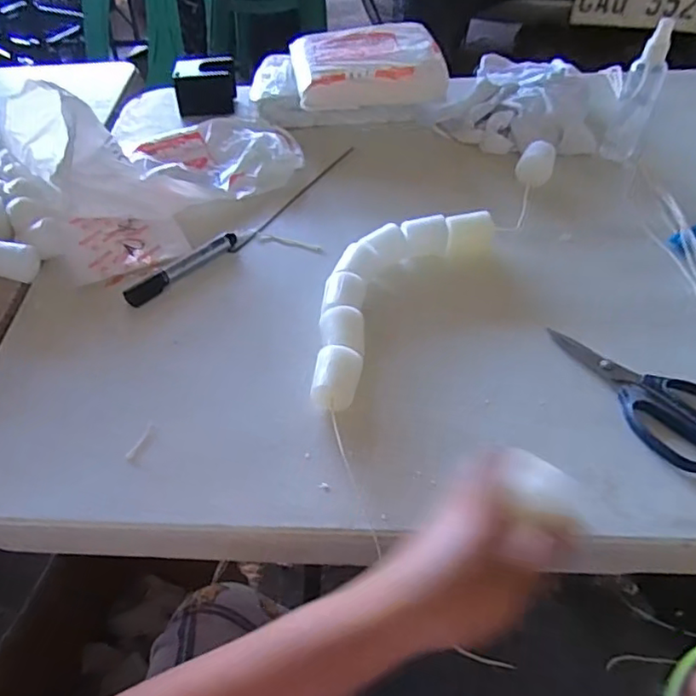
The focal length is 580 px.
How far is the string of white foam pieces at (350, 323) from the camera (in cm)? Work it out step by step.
Edges: (485, 210), (315, 403)
Actual span parallel to the image plane ≈ 23.8 cm
Span in pixels = sqrt((485 - 315)^2 + (403 - 210)^2) = 257 px
Distance = focal length * actual span / span in pixels = 580 * 23.8 / 257 = 53.7 cm
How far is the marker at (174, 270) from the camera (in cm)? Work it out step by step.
Edges: (126, 302), (236, 236)
Actual span parallel to the image plane ≈ 13.2 cm
Span in pixels = sqrt((236 - 126)^2 + (302 - 236)^2) = 128 px
Distance = focal length * actual span / span in pixels = 580 * 13.2 / 128 = 59.8 cm
